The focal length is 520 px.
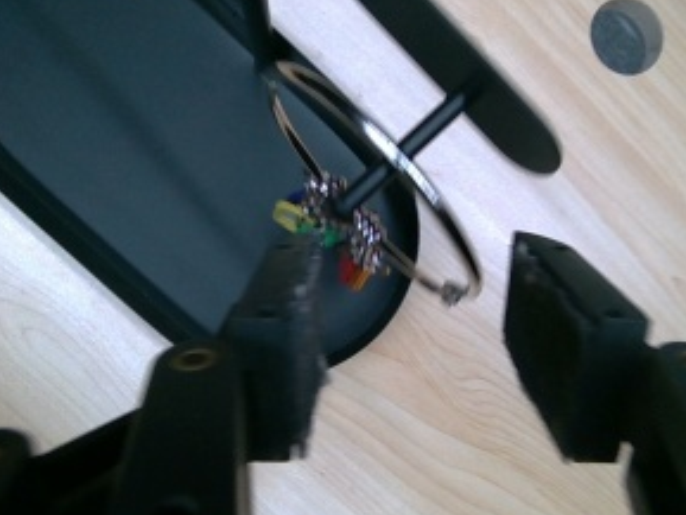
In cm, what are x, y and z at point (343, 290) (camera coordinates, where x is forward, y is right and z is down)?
(30.0, 0.0, 1.9)

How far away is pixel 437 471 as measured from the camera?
306 millimetres

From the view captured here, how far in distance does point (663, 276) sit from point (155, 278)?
31.0 cm

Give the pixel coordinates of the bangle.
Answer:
(437, 205)

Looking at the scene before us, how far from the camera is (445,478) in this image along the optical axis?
30.6cm

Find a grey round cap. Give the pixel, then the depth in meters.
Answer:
(625, 34), 0.317 meters

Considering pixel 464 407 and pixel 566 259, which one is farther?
pixel 464 407

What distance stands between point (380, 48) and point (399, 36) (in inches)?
7.70

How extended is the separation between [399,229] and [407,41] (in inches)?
7.23

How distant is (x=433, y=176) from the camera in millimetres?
307

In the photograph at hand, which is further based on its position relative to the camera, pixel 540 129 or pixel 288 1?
pixel 288 1

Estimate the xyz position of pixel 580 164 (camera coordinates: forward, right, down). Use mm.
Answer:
(314, 149, -58)

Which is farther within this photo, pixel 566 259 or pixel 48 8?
pixel 48 8

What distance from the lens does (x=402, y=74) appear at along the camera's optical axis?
306 mm

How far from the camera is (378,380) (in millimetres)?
304

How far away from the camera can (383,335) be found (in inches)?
11.97

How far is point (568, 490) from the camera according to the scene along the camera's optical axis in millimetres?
312

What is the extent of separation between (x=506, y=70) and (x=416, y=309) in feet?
0.516

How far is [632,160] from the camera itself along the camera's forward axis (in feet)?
1.039
